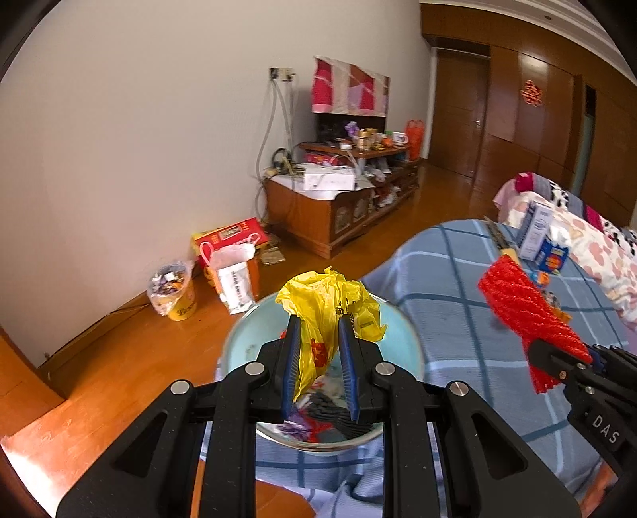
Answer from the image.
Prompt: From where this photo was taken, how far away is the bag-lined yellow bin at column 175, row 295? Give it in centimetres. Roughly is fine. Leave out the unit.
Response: 89

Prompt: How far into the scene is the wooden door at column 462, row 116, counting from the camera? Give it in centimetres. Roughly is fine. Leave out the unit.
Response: 281

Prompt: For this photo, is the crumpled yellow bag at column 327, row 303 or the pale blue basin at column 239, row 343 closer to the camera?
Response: crumpled yellow bag

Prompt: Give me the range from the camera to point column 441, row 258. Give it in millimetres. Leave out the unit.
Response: 380

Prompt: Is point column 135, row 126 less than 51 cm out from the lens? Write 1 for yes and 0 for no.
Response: 0

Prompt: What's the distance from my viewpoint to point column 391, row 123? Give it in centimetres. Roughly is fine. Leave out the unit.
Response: 236

